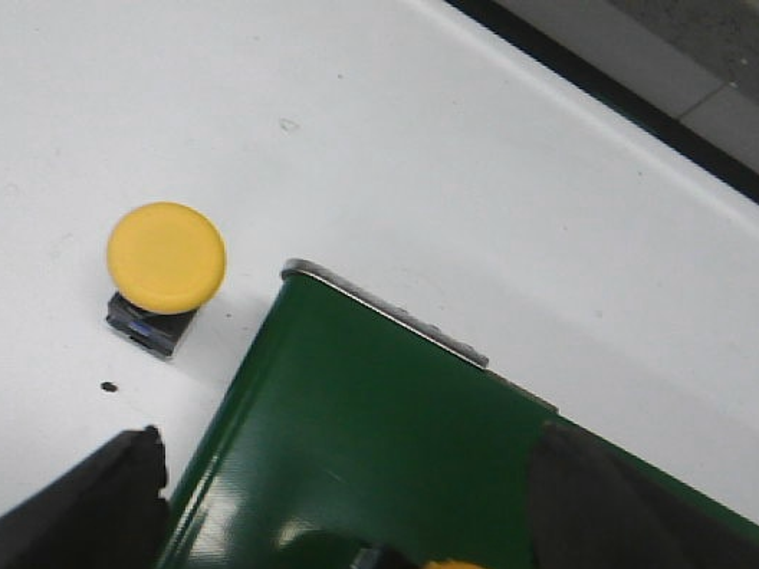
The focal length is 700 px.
How wide is the yellow button seen at column 166, row 250, for grasping purposes? A rough figure will do. -> approximately 4 cm
In this picture, how far from the camera is the yellow button seen at column 166, row 250? A rough figure will do. -> approximately 23 cm
